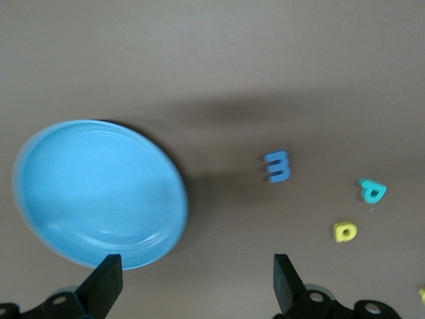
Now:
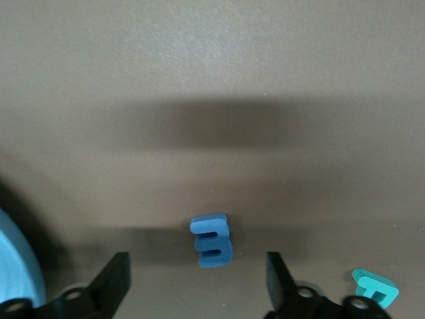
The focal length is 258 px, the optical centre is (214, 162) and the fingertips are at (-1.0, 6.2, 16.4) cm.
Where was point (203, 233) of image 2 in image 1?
[272, 161]
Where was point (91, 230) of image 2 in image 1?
[206, 172]
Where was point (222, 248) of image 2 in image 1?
[284, 170]
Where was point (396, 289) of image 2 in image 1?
[384, 187]
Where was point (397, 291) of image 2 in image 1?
[385, 188]
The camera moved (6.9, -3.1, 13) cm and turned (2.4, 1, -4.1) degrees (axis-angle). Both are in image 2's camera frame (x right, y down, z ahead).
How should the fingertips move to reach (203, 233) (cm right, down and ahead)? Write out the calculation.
In image 1: (272, 161)
Lens distortion: small
Without the rotation = (272, 161) rotated by (-2.4, -1, 4.1) degrees = (267, 176)
Disparity in x = 267 − 203 = 64 px
Pixels from centre = 267 − 214 = 53 px
Depth = (focal length × move right − pixels from centre × move ahead) / disparity = (258 × 6.9 − 53 × 13) / 64 = (1780.2 − 689) / 64 = 1091.2 / 64 = 17.1 cm
Right of the camera = (x − centre x) × depth / focal length = (203 − 214) × 17.1 / 258 = -0.7 cm
Down from the camera = (y − centre y) × depth / focal length = (233 − 162) × 17.1 / 258 = 4.7 cm
Offset = (right, down, depth) − fingertips = (-0.7, 4.7, 17.1) − (-1.0, 6.2, 16.4) = (0.3, -1.5, 0.7) cm
Would closing now pinch that exact spot? maybe
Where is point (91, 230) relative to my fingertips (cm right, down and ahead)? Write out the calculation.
In image 1: (206, 172)
Lens distortion: small
Without the rotation = (206, 172) rotated by (-2.4, -1, 4.1) degrees = (200, 182)
Disparity in x = 200 − 91 = 109 px
Pixels from centre = 200 − 214 = -14 px
Depth = (focal length × move right − pixels from centre × move ahead) / disparity = (258 × 6.9 − (-14) × 13) / 109 = (1780.2 − (-182)) / 109 = 1962.2 / 109 = 18.0 cm
Right of the camera = (x − centre x) × depth / focal length = (91 − 214) × 18.0 / 258 = -8.6 cm
Down from the camera = (y − centre y) × depth / focal length = (230 − 162) × 18.0 / 258 = 4.7 cm
Offset = (right, down, depth) − fingertips = (-8.6, 4.7, 18.0) − (-1.0, 6.2, 16.4) = (-7.6, -1.5, 1.6) cm
Would closing now pinch that exact spot? no
